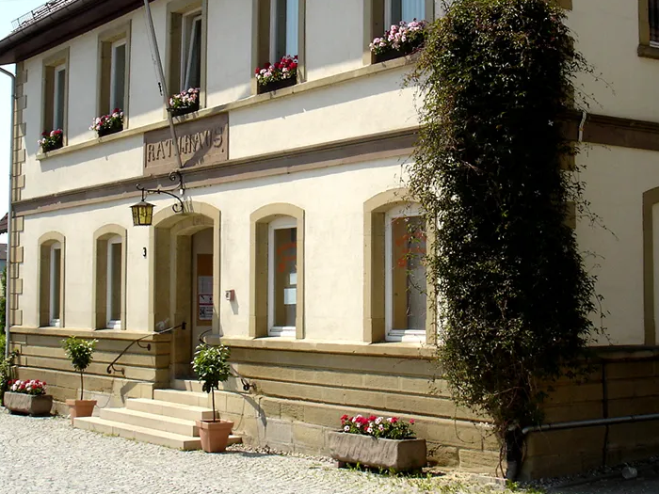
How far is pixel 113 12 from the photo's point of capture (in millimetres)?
17364

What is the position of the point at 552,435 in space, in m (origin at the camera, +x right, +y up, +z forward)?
(2.07, -1.74, 10.28)

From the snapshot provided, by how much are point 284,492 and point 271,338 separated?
365 cm

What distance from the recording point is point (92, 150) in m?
18.0

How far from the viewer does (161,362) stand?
52.6ft

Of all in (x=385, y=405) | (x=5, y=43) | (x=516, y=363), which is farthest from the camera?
(x=5, y=43)

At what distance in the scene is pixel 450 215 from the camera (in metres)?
10.2

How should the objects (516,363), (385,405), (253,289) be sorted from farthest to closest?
(253,289) → (385,405) → (516,363)

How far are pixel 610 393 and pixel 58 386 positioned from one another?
11016 millimetres

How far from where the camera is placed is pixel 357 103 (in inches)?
478

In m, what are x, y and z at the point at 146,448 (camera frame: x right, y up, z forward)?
(-2.27, -2.49, 13.73)

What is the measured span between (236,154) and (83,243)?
200 inches

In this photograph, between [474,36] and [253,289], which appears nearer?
[474,36]

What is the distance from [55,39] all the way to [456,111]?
444 inches

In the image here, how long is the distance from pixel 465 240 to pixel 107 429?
7.35m

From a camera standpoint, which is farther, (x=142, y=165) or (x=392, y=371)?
(x=142, y=165)

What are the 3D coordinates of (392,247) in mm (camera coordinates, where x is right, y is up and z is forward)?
(679, -9, 11919)

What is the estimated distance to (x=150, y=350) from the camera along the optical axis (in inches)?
634

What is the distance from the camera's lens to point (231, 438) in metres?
13.7

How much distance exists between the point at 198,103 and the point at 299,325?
3977mm

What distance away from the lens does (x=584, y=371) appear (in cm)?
1035

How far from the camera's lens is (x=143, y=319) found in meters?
16.4

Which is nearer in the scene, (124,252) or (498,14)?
(498,14)
